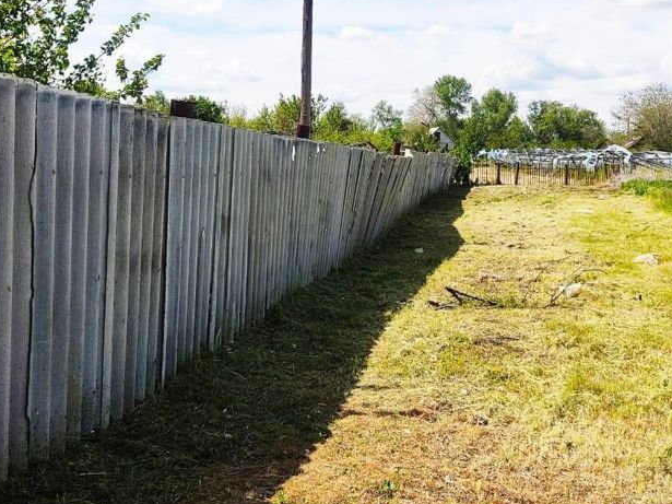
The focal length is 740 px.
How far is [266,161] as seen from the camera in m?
5.76

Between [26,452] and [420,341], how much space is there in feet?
10.2

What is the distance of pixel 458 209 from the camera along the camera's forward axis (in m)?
18.5

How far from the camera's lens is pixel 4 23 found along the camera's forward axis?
581 centimetres

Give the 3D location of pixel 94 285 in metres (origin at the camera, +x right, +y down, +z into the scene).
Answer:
(-1.09, 0.15, 3.32)

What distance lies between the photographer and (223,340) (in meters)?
5.08

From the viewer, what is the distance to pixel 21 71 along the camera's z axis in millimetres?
5919

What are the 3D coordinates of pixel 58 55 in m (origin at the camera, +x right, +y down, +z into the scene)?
(-2.42, -1.71, 6.30)

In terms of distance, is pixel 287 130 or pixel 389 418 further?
pixel 287 130

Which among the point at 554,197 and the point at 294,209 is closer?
the point at 294,209

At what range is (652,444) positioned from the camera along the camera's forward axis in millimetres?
3711

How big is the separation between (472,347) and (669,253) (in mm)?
5422

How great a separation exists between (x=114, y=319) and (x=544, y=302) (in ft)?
15.1

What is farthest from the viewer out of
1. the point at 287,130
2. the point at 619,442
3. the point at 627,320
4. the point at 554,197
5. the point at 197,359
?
the point at 287,130

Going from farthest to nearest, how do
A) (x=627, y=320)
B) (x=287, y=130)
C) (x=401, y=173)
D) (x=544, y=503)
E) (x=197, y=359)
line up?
(x=287, y=130)
(x=401, y=173)
(x=627, y=320)
(x=197, y=359)
(x=544, y=503)

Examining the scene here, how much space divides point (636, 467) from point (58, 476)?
8.17 ft

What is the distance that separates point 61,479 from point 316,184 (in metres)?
4.88

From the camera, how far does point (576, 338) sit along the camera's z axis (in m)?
5.63

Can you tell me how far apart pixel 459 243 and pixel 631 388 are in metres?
7.03

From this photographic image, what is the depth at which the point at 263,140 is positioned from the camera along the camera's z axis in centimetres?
565

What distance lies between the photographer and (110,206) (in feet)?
11.2

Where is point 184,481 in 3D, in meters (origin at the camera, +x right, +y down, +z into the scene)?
(-0.63, 0.95, 3.12)

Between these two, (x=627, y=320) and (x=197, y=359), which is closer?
(x=197, y=359)
